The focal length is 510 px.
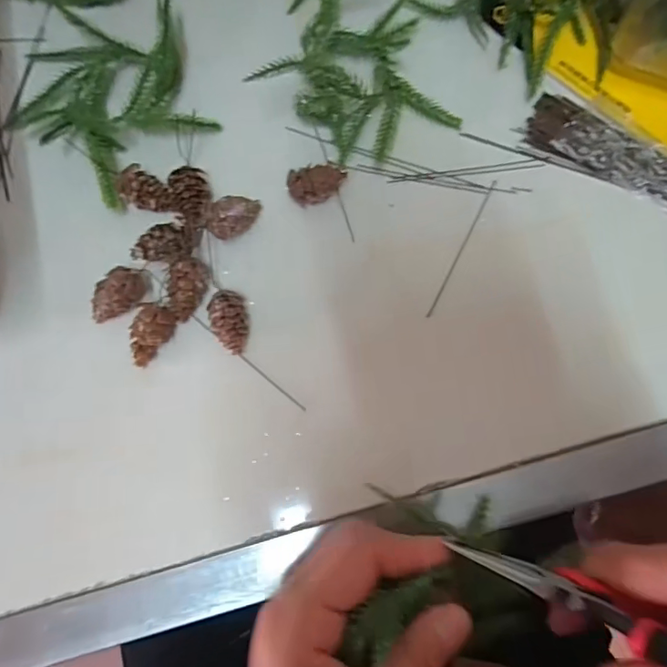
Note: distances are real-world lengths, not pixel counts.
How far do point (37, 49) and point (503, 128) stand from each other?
0.32m

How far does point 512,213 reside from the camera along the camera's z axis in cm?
31.3

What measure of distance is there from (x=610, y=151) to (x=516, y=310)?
11.7cm

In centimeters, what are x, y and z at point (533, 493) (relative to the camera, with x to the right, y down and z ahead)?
(10.8, 8.7, 27.7)

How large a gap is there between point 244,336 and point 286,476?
81mm

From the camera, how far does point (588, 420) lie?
280mm

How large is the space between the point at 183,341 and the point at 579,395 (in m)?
0.23

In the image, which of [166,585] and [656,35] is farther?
[656,35]

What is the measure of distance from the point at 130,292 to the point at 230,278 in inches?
2.24

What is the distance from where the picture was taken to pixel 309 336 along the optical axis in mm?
299

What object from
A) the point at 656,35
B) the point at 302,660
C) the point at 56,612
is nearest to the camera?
the point at 302,660

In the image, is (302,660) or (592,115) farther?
(592,115)

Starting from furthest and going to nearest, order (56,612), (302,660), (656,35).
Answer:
(656,35), (56,612), (302,660)

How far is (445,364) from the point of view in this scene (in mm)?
294

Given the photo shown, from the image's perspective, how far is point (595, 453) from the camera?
0.28 m

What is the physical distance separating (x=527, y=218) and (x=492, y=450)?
0.14 meters

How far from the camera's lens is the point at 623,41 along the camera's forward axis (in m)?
0.31

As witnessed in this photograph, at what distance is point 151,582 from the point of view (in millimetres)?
269

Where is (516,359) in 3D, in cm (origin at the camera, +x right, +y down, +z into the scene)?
(10.4, 1.5, 29.1)

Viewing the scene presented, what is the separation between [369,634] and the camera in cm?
19.7

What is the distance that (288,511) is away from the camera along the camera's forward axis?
0.28 m

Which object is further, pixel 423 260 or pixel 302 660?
pixel 423 260

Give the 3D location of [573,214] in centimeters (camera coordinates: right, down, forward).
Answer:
(14.7, -7.3, 31.2)
